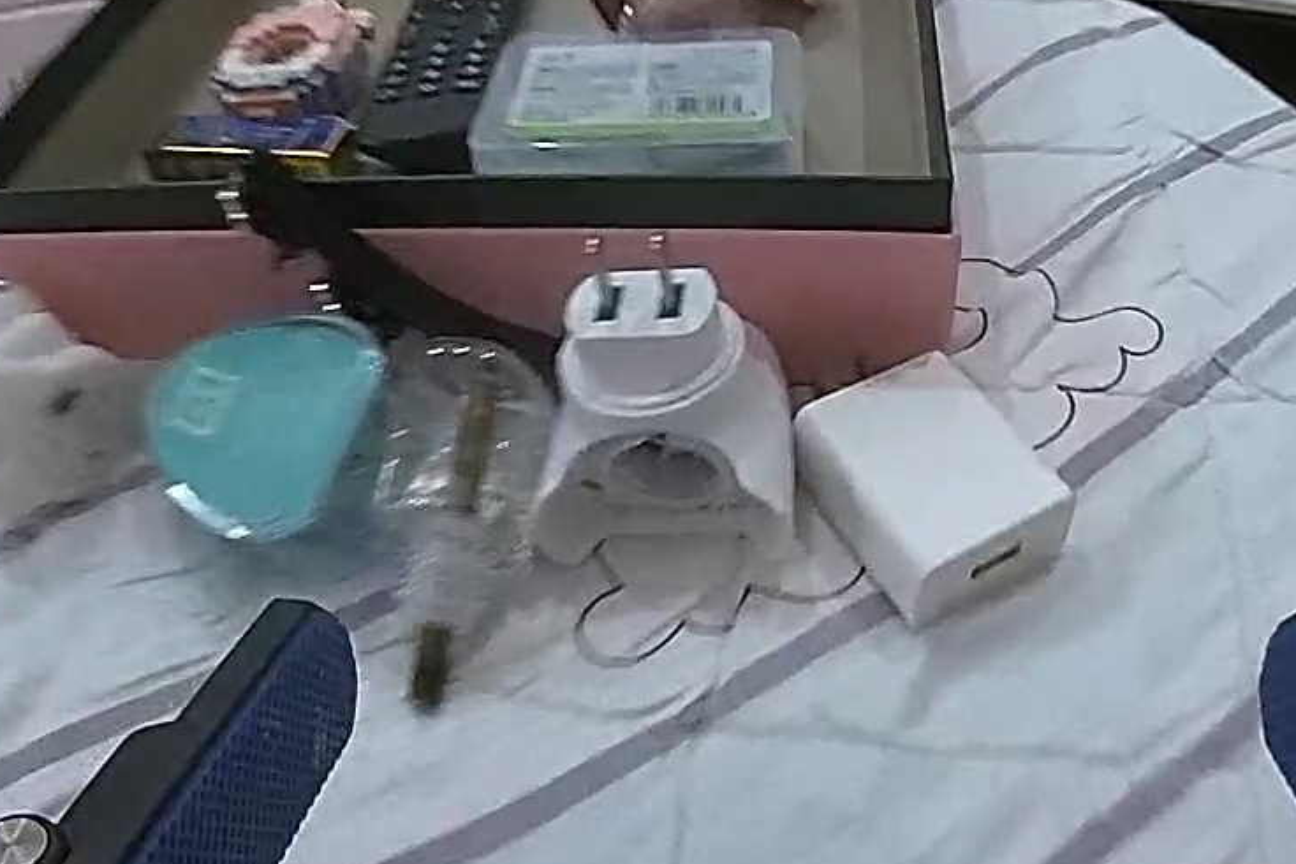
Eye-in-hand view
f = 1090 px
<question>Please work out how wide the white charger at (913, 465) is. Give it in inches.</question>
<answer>I'd estimate 1.7in.</answer>
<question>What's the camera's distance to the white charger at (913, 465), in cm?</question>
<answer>It's 22.0cm away.</answer>
